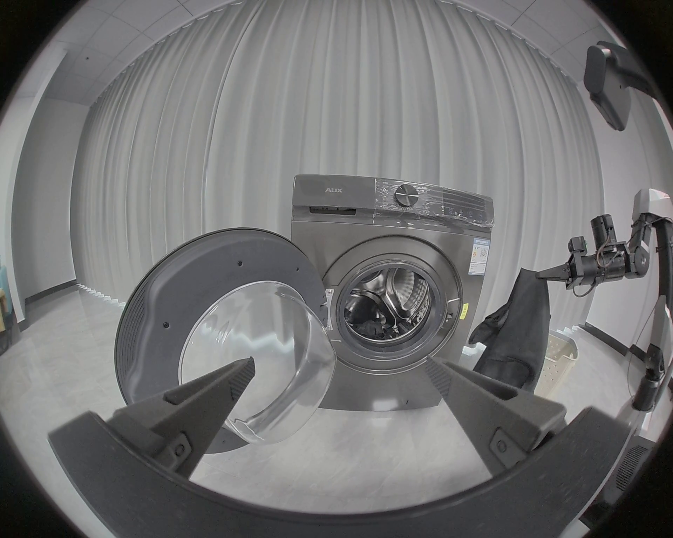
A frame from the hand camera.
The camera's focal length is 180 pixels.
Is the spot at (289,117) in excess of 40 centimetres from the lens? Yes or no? Yes
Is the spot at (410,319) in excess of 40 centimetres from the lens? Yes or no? Yes
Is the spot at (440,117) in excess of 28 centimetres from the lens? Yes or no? Yes
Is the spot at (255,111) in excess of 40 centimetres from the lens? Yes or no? Yes
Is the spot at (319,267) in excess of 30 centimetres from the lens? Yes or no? Yes
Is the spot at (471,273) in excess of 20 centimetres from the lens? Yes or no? Yes
